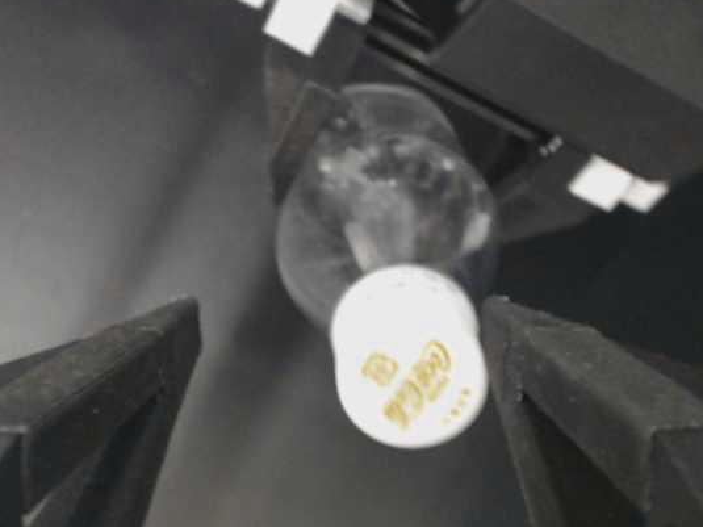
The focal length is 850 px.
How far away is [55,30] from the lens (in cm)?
33.7

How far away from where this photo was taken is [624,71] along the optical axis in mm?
157

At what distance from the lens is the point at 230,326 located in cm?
37.4

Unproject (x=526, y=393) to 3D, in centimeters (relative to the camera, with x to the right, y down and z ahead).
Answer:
(2.6, 2.0, 12.9)

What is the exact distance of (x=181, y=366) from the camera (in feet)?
0.48

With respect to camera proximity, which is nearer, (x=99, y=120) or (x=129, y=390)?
(x=129, y=390)

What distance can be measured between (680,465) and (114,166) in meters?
0.31

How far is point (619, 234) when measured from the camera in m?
0.36

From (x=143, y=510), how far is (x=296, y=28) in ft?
0.52

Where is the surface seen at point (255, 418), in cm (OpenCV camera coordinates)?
(-4.4, 7.1, 38.8)

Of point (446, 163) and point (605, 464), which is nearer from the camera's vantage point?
point (605, 464)

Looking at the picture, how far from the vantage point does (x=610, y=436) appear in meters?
0.10

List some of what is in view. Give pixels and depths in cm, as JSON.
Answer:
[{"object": "round white bottle cap", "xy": [408, 355], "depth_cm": 17.2}]

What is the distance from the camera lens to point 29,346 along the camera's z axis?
0.38 m

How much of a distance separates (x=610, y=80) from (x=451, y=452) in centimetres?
26.3

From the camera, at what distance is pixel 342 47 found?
0.815ft

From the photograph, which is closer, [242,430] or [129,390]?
[129,390]

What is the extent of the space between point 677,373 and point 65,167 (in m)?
0.30
